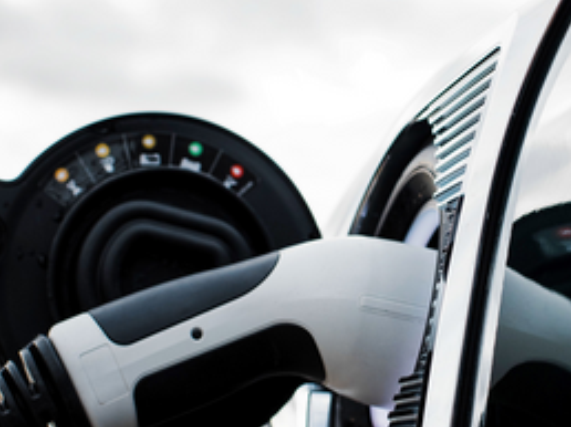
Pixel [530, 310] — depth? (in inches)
21.3
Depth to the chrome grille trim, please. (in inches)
24.5
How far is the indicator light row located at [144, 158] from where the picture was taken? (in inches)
31.2
